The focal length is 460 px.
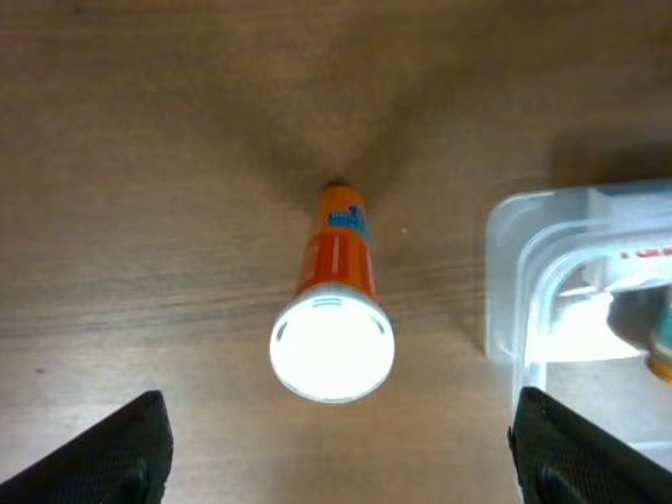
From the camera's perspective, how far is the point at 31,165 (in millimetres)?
251

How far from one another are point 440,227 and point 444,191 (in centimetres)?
2.1

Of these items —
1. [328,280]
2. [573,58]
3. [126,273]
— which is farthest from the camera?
[126,273]

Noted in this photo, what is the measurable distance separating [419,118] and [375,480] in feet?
0.83

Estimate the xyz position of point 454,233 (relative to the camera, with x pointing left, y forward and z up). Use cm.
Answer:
(-6.7, 25.6, 1.1)

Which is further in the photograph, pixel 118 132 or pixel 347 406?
pixel 347 406

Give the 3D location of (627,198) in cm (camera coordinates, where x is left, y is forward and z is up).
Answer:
(-13.9, 21.2, 2.6)

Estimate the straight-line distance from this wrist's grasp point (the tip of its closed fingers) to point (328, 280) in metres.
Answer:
0.05

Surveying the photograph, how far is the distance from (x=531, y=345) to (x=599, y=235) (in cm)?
4.6

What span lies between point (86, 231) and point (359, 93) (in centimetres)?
17.3

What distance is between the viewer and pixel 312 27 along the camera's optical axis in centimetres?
22.0

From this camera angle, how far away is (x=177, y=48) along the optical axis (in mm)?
226

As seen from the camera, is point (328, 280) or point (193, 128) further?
point (193, 128)

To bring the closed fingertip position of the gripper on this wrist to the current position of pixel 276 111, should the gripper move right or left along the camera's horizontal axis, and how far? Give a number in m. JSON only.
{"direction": "left", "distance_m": 0.032}

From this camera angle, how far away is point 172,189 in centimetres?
25.3

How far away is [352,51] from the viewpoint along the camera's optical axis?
223mm

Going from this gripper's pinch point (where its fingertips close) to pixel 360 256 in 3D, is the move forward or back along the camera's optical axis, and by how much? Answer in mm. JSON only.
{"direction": "forward", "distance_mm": 66}

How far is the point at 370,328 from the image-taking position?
12.4cm

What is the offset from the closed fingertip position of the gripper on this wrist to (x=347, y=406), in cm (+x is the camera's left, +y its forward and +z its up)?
(-0.7, 20.6, -6.9)

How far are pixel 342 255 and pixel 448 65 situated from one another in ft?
0.42

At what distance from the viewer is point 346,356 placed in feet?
0.42

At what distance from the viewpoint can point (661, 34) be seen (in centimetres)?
21.4

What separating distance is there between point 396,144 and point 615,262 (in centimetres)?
12.4

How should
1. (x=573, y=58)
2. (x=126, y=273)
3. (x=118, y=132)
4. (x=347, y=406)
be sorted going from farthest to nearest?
(x=347, y=406)
(x=126, y=273)
(x=118, y=132)
(x=573, y=58)

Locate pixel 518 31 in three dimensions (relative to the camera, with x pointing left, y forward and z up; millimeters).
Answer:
(-88, 217, 107)

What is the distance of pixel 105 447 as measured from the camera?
2.81 inches
